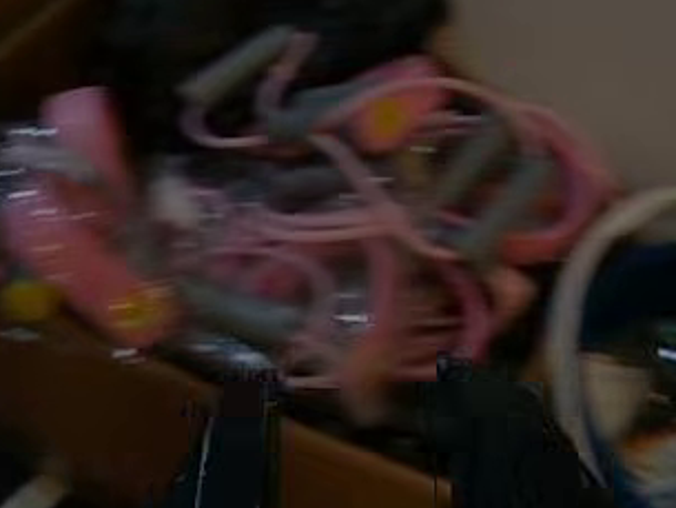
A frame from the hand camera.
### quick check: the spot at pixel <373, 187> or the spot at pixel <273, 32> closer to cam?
The spot at pixel <373, 187> is nearer the lens.

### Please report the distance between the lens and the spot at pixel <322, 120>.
65 centimetres or so.

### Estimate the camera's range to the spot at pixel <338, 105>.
It's roughly 66 centimetres from the lens.

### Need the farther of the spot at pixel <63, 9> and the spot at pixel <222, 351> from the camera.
I'd go with the spot at pixel <63, 9>.

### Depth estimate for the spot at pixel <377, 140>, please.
I'd estimate 64 centimetres.

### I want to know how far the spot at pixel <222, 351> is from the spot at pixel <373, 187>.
I'd say 16 centimetres.

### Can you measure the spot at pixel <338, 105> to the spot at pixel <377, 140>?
I get 5 centimetres.

